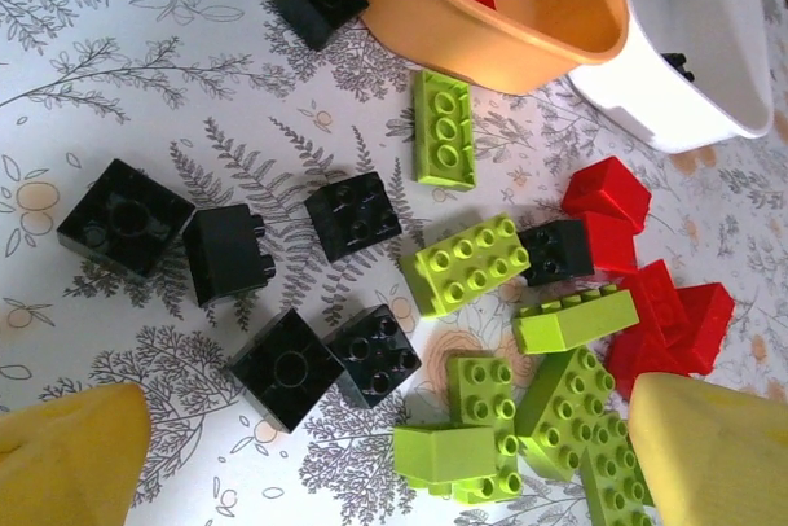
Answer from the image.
### For someone standing behind the camera and looking the same way, is the orange tub @ column 559, row 18 to their left or right?
Right.

### If a scanner read the photo column by column starting from the right, which would it reach first: the square black brick @ column 317, row 1 or the lego @ column 128, row 218?
The square black brick.

### If a strip of tape covers one side edge of the picture far enough to hide the square black brick @ column 317, row 1 but not the lego @ column 128, row 218, which edge is it on: right or left?
Right.

### Where would you grab the orange tub @ column 559, row 18, its right or left side, to pull it in toward the middle of the image?
Left.

